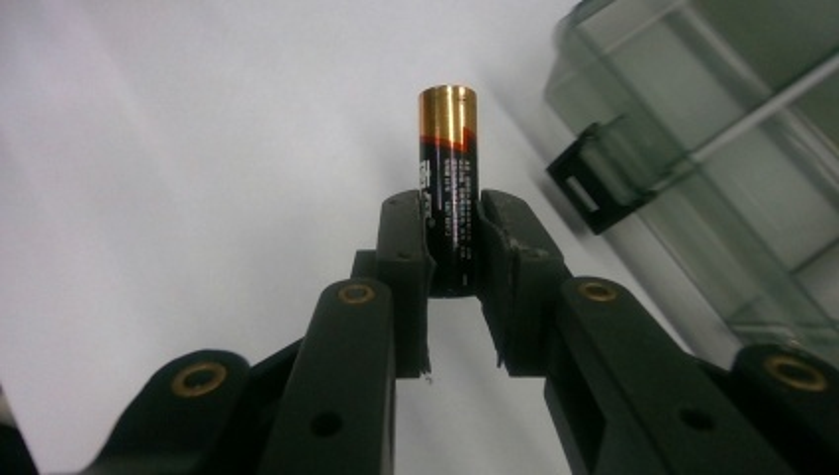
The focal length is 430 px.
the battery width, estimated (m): 0.014
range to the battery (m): 0.103
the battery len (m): 0.051
